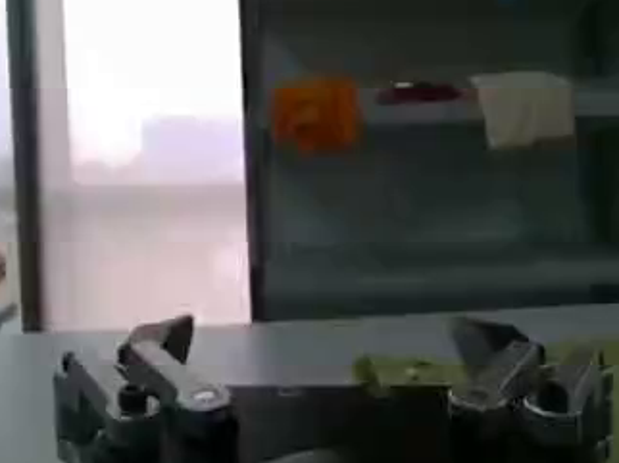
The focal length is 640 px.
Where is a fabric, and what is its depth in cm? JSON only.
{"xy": [523, 97], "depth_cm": 133.6}
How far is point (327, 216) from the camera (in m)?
1.701
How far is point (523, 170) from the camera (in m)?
1.712
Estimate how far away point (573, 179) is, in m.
1.717
